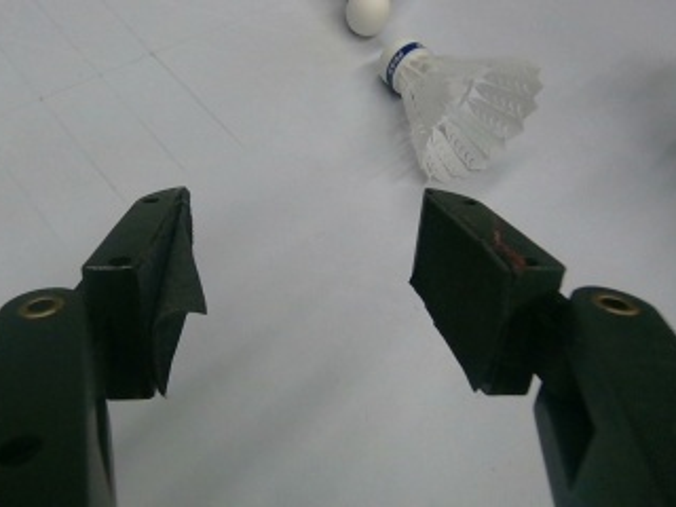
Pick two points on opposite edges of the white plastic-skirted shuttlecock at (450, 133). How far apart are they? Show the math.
Physical size: about 5.8 cm
Opposite edges: (442, 180), (463, 60)
Apparent size = sqrt((463 - 442)^2 + (180 - 60)^2) = 122 px
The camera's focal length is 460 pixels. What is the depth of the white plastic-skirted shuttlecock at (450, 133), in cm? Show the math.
Distance from the camera = focal length * physical size / apparent size = 460 * 5.8 / 122 = 21.9 cm
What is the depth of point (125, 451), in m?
0.150
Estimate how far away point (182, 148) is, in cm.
21.3
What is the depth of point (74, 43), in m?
0.232
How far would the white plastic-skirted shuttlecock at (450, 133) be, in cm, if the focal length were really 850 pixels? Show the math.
Distance from the camera = focal length * physical size / apparent size = 850 * 5.8 / 122 = 40.4 cm
